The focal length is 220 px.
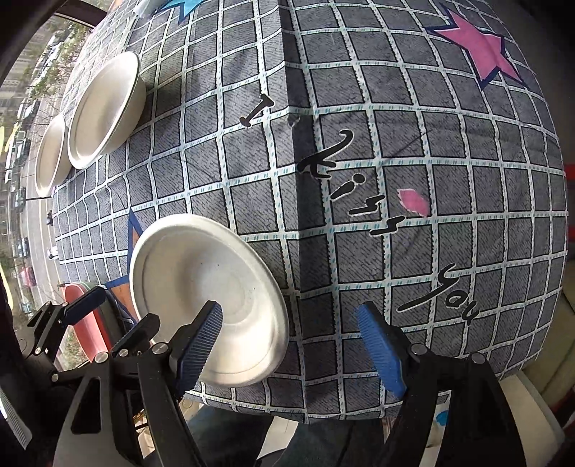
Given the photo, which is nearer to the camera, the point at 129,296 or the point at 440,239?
the point at 440,239

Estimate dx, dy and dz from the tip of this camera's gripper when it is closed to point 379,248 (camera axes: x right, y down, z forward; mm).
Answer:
(74, -33, 44)

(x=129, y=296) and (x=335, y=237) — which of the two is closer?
(x=335, y=237)

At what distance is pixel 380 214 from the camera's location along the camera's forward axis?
6.62 inches

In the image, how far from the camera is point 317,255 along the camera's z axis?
183 millimetres

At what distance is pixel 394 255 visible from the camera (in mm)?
172

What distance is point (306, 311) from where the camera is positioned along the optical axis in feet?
0.634

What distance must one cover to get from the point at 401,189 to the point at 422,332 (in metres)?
0.137

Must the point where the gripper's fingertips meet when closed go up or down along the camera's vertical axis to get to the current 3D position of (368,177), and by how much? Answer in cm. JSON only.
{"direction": "up", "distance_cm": 9.1}

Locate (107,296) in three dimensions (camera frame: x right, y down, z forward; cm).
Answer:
(-30.6, 8.7, 27.5)

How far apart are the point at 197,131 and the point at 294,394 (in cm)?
30.2

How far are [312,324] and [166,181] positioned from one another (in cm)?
20.8

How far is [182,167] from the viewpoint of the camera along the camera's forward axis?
0.196 metres

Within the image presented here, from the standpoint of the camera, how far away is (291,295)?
191 millimetres

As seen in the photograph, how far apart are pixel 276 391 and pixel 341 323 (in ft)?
0.394

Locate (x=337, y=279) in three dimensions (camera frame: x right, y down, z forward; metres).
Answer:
(0.041, 0.029, 0.185)

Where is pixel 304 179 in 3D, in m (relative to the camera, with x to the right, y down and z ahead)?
(0.012, -0.052, 0.171)

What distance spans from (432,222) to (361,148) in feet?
0.285

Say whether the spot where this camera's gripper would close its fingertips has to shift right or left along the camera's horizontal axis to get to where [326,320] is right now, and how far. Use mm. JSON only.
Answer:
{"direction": "right", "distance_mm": 33}

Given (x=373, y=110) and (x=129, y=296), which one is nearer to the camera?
(x=373, y=110)

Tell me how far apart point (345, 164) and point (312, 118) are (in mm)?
48

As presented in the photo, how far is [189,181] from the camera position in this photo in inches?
7.73

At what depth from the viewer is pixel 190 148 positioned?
0.189 m

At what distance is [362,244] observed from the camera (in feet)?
0.577

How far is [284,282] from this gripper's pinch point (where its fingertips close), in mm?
61
